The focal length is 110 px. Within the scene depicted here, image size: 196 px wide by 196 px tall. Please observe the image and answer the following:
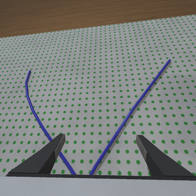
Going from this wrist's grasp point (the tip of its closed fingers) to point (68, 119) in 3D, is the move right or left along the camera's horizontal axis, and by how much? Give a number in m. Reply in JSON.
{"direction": "left", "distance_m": 0.046}

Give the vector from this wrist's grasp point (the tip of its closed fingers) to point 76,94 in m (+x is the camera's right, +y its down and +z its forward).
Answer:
(-0.038, -0.049, 0.067)

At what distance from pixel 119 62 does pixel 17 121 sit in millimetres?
199

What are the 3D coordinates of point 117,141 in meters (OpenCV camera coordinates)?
(0.025, 0.055, 0.145)

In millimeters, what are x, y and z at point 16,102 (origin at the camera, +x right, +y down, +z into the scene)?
(-140, 8, 197)

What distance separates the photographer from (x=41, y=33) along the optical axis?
11.99 inches

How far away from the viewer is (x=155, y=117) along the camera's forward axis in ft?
0.508

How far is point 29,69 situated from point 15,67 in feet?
0.129

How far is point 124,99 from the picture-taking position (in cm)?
17.5

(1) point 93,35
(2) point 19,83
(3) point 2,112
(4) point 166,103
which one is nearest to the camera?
(4) point 166,103

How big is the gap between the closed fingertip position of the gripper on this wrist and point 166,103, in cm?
10.9

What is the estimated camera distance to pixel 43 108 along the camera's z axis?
7.23 inches

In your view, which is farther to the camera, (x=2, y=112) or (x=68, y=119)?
(x=2, y=112)

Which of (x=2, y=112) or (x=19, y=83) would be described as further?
(x=19, y=83)

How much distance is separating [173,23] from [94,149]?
12.28 inches

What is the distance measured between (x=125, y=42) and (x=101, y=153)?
0.718 feet

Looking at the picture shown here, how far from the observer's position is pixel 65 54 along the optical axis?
247 mm

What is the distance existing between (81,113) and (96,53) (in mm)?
136

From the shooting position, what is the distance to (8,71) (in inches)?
9.53

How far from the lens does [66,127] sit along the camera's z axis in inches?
6.40

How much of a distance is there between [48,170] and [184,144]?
14.7cm

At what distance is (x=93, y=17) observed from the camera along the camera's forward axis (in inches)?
87.16

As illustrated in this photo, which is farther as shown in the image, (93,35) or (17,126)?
(93,35)

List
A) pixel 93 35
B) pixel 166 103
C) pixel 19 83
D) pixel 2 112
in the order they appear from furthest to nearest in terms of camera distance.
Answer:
1. pixel 93 35
2. pixel 19 83
3. pixel 2 112
4. pixel 166 103

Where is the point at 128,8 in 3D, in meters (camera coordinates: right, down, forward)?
(0.593, -1.726, 2.221)

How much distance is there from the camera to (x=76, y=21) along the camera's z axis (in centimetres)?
222.4
